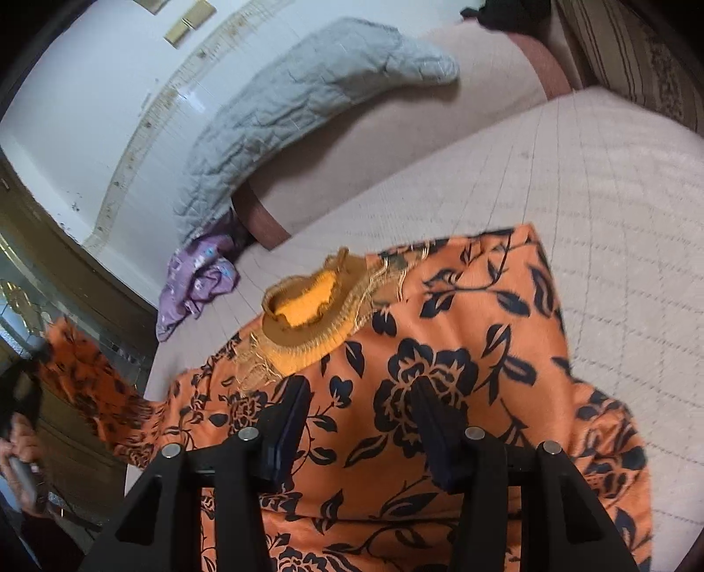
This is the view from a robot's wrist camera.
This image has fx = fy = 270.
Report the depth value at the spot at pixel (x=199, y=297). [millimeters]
I'd say 521 mm.
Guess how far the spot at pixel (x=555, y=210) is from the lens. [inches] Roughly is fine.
7 in.
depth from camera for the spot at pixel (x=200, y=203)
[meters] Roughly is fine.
It's 0.44 m away.
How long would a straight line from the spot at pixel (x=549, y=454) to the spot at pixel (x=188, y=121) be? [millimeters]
approx 979 mm
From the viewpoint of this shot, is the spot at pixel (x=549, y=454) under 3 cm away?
No.
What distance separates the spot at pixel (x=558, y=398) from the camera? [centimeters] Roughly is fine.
The depth is 10 cm.
